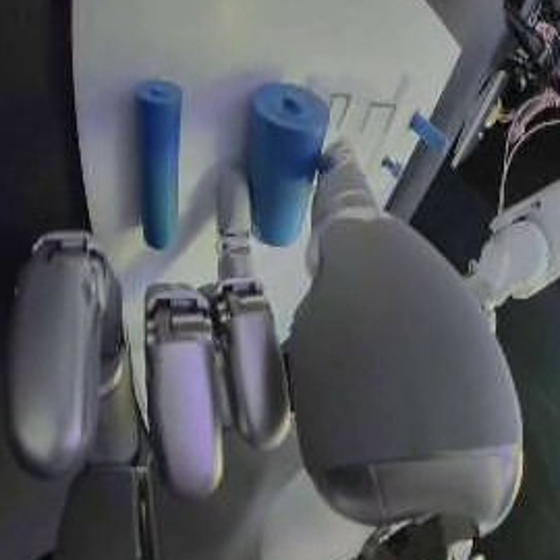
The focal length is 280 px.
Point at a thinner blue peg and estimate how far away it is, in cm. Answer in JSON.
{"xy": [160, 160], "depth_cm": 8.0}
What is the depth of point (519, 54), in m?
0.47
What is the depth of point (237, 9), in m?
0.08
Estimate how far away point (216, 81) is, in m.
0.10
